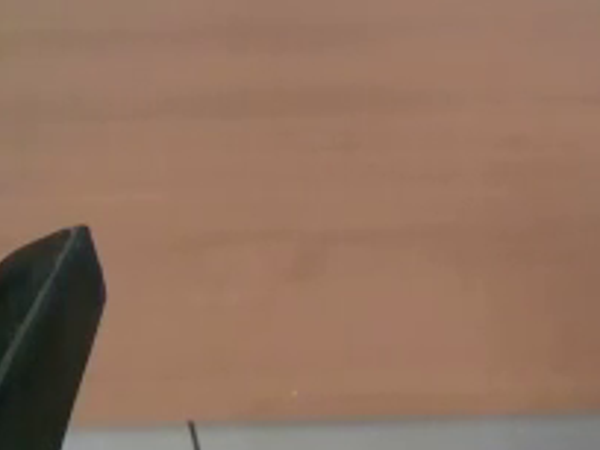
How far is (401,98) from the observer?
61.2 cm

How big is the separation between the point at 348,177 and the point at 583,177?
5.21 inches

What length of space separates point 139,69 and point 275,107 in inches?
4.34

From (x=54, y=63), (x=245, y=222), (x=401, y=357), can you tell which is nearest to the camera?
(x=401, y=357)

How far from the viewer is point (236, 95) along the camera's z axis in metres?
0.625

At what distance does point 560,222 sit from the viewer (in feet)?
1.621

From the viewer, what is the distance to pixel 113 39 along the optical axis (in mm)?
703

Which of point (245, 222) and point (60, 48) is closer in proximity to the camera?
point (245, 222)

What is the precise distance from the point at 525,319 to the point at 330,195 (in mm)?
138

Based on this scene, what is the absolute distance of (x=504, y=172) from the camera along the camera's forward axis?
53.6cm

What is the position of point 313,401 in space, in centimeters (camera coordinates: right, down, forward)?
(0.6, 7.5, 40.4)

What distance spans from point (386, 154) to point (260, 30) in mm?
193

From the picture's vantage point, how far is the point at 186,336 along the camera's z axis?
44.1cm

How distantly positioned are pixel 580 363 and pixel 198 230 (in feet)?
0.683

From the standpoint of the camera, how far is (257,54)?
672mm

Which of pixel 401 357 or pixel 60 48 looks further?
pixel 60 48

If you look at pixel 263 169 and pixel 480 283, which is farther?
pixel 263 169

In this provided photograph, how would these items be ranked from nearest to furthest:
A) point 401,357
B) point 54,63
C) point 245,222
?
point 401,357 < point 245,222 < point 54,63

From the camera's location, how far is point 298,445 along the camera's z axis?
1.370ft

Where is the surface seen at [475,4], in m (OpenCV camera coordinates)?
(0.134, -0.167, 0.729)

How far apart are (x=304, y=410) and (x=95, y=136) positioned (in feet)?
0.854

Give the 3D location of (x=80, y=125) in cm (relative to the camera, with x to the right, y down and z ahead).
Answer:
(-13.1, -6.0, 60.2)

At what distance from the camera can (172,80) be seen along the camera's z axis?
644mm
